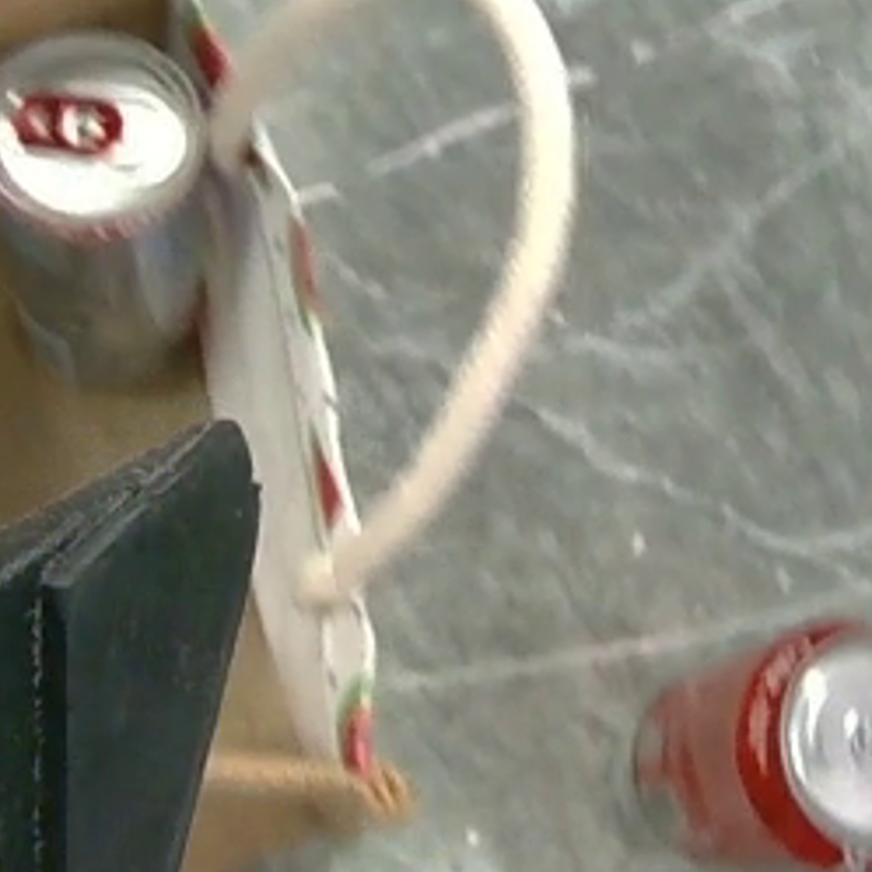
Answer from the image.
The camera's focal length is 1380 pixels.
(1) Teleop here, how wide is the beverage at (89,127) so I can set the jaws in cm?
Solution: Approximately 5.0 centimetres
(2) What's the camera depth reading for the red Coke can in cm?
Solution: Approximately 34.6 centimetres
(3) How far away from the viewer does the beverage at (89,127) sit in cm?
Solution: Approximately 32.5 centimetres
